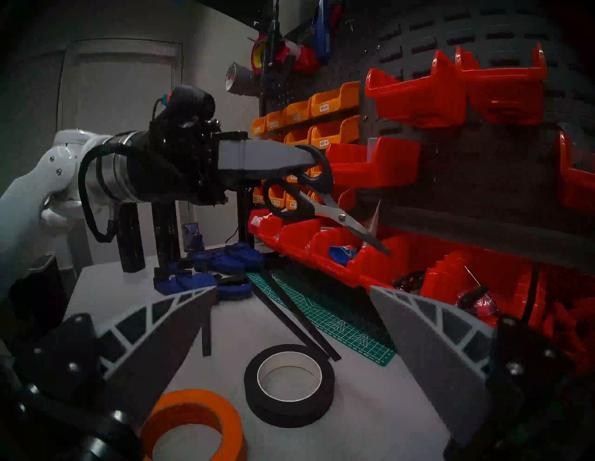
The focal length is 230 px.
From where the camera stands, is point (261,115) or point (210,266) closer?
A) point (210,266)
B) point (261,115)
Answer:
A) point (210,266)
Which of the two, point (103,291) or point (406,99), is further from the camera?
A) point (103,291)
B) point (406,99)
Answer:
A) point (103,291)
Less than 50 mm from the camera: is that where point (160,363) is?
A) Yes
B) No
Answer:
B) No
How far does the camera sit from point (479,157)?
A) 153 mm
B) 471 mm
C) 324 mm
D) 223 mm
Answer:
C) 324 mm
Point (103,291) to point (210,266), how far?
A) 81 mm
B) 148 mm
C) 271 mm
Answer:
C) 271 mm
